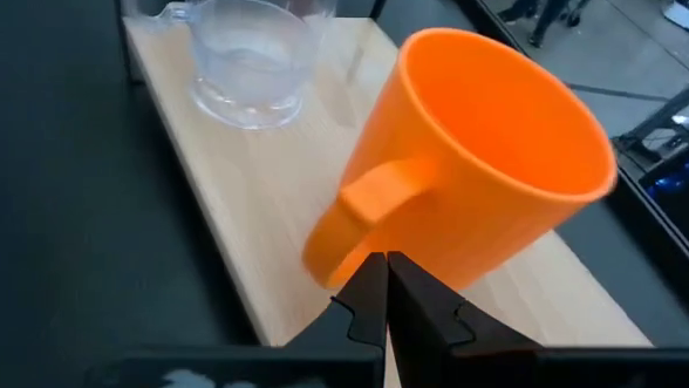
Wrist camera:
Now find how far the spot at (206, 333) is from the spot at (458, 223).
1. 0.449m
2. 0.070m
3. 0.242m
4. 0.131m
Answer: 4
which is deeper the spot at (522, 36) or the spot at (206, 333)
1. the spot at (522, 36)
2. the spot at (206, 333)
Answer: 1
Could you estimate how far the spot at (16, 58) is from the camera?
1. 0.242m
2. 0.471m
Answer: 1
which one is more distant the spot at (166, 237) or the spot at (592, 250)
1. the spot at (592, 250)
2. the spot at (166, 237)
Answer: 1
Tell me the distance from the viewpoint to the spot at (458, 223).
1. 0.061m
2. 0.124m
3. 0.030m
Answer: 2
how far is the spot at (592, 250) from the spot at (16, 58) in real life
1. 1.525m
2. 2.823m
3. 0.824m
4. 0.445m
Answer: 4
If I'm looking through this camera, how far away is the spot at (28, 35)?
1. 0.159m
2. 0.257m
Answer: 2
